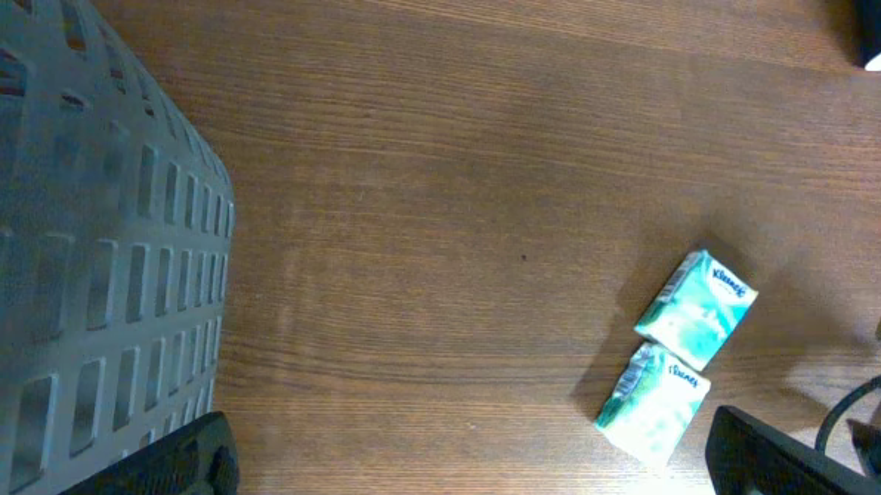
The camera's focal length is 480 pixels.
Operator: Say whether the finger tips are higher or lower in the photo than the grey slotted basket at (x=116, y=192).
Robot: lower
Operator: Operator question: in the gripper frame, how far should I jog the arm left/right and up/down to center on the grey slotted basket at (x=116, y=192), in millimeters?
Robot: 111 mm left; 28 mm up
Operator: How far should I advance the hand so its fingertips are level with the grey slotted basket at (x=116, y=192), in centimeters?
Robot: 7.2 cm
